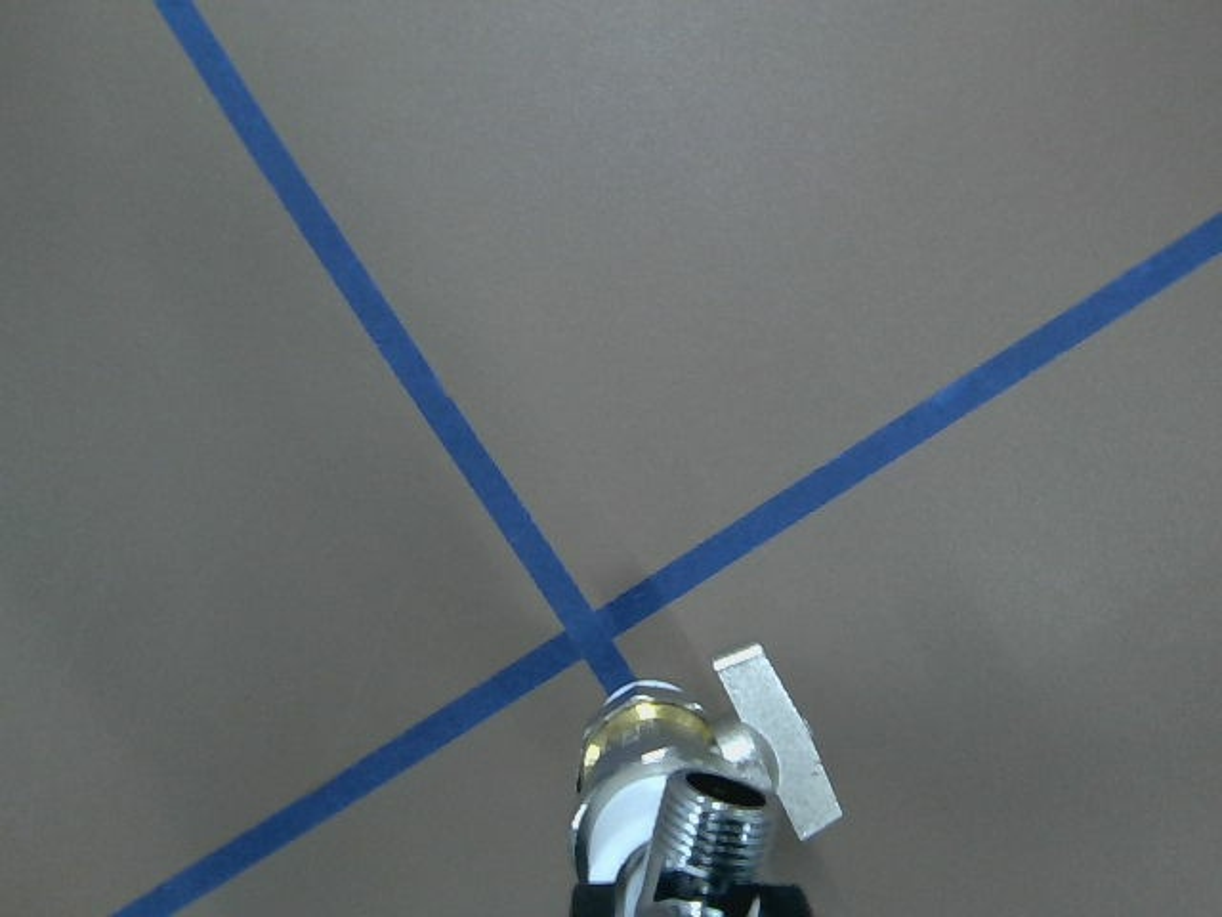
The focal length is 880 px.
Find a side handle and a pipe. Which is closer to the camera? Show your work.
Side handle: at (781, 770), depth ≈ 20.7 cm
Pipe: at (724, 828), depth ≈ 14.6 cm
Depths: 14.6 < 20.7
Closer: pipe
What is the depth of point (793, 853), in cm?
26.1
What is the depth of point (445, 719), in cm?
26.5
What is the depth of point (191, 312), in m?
0.27
